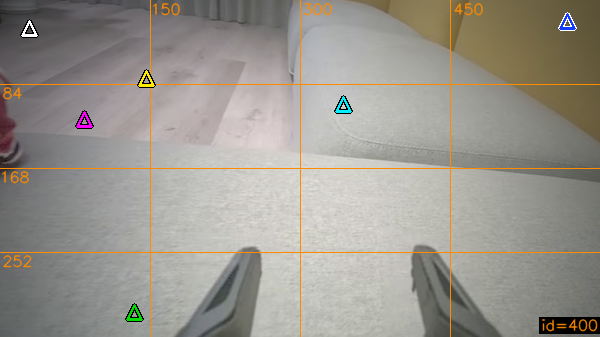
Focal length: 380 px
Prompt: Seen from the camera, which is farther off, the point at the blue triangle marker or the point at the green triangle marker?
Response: point at the blue triangle marker

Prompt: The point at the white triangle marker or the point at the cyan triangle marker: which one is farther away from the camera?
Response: point at the white triangle marker

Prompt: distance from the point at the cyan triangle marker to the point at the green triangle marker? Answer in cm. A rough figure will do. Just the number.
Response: 54

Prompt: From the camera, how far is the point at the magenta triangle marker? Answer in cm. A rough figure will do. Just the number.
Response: 134

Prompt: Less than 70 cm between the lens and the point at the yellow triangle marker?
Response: no

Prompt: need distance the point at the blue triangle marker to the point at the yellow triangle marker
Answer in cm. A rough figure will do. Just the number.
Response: 159

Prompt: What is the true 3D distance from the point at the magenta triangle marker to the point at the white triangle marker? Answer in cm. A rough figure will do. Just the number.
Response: 152

